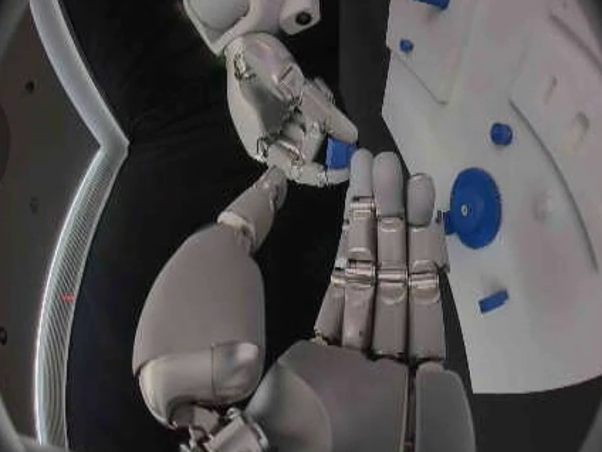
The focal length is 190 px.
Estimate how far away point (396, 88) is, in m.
0.253
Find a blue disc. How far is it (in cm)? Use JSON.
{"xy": [476, 202], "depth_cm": 12.5}
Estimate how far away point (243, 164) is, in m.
1.003
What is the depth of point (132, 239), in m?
0.805
